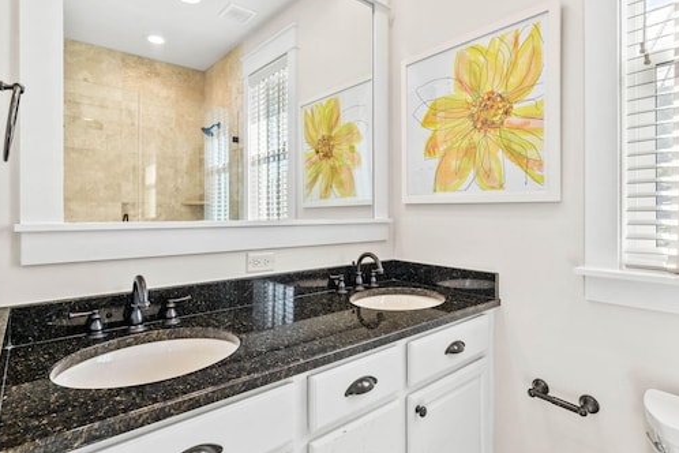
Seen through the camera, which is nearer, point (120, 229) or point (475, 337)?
point (120, 229)

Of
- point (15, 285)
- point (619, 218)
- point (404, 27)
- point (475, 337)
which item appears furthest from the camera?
point (404, 27)

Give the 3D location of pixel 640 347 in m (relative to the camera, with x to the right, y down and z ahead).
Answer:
(0.95, 0.38, 1.27)

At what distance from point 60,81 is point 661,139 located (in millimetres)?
1812

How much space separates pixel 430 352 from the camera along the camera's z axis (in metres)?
1.34

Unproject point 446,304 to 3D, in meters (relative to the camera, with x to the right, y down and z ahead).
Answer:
(0.42, 0.31, 1.55)

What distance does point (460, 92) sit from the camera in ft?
5.64

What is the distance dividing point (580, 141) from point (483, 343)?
0.84 metres

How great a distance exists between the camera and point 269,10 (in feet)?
5.32

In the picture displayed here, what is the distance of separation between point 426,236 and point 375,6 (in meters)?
1.20

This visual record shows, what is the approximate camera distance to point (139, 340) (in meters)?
1.13

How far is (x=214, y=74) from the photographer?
1.47 m

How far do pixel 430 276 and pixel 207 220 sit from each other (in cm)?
105

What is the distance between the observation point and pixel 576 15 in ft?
4.54

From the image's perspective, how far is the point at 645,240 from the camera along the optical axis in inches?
50.7

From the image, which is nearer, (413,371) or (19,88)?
(19,88)

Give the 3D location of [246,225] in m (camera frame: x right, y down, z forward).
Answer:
(-0.37, 0.00, 1.54)

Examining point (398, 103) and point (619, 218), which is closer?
point (619, 218)

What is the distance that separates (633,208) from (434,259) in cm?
81

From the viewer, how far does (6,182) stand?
1.08 m

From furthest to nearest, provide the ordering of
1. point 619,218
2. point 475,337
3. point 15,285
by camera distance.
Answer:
1. point 475,337
2. point 619,218
3. point 15,285

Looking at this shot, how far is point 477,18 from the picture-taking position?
166 centimetres

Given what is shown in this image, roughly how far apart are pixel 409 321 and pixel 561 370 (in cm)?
64
